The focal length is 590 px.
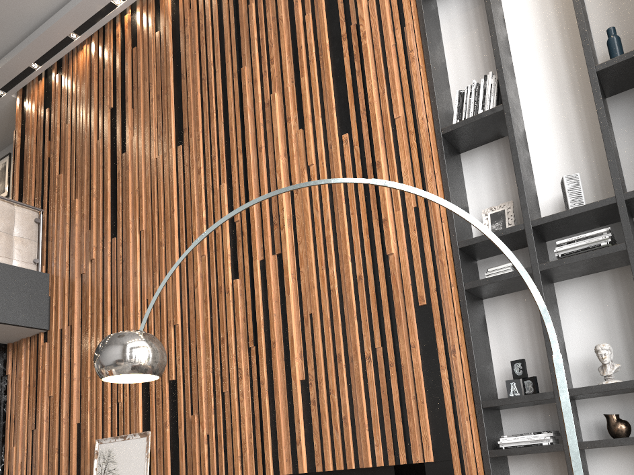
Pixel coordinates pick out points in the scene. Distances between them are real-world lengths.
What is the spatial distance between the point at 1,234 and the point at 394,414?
4533 millimetres

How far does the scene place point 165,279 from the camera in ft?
9.10

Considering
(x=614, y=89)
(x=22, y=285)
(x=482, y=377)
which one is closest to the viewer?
(x=482, y=377)

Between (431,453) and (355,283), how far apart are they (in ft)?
4.06

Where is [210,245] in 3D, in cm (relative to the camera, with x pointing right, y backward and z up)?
(-87, -490, -7)

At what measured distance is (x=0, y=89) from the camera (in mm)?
7442

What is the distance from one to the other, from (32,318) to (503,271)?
182 inches

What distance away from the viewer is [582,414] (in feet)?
11.1

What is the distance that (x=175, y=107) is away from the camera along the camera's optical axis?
223 inches

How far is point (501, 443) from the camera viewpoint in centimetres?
331

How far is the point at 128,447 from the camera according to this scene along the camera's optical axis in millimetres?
4807

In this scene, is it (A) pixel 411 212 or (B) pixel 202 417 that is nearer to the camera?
(A) pixel 411 212

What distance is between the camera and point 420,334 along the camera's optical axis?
3605mm

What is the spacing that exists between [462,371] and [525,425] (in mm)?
583

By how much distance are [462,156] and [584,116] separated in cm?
82

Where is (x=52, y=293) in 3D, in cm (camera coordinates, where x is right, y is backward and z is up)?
(-272, -607, -58)

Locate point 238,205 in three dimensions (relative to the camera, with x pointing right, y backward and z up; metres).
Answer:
(-0.63, -4.82, 0.25)

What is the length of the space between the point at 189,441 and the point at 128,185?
254 cm

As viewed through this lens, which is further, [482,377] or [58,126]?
[58,126]

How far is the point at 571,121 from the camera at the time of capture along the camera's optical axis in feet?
13.0

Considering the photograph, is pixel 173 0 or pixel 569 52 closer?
pixel 569 52

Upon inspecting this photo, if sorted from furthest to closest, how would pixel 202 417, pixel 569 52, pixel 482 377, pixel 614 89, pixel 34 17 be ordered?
pixel 34 17
pixel 202 417
pixel 569 52
pixel 614 89
pixel 482 377

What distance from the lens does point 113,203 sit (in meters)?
5.86
